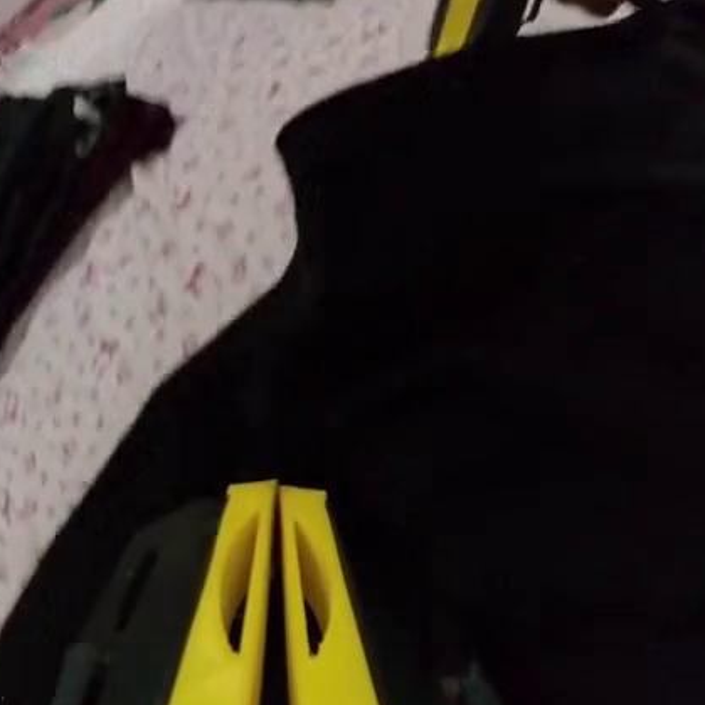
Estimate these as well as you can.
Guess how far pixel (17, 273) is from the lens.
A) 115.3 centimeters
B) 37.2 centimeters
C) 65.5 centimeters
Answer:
B) 37.2 centimeters
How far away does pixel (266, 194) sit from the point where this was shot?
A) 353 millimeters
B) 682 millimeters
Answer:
A) 353 millimeters
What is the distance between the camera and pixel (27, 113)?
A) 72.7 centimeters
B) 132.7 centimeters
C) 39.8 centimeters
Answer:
C) 39.8 centimeters
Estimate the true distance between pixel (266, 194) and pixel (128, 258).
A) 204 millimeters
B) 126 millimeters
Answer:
B) 126 millimeters
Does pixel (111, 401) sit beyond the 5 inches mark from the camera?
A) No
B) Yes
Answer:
B) Yes
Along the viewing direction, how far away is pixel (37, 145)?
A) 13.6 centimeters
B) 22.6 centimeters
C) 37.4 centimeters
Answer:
C) 37.4 centimeters
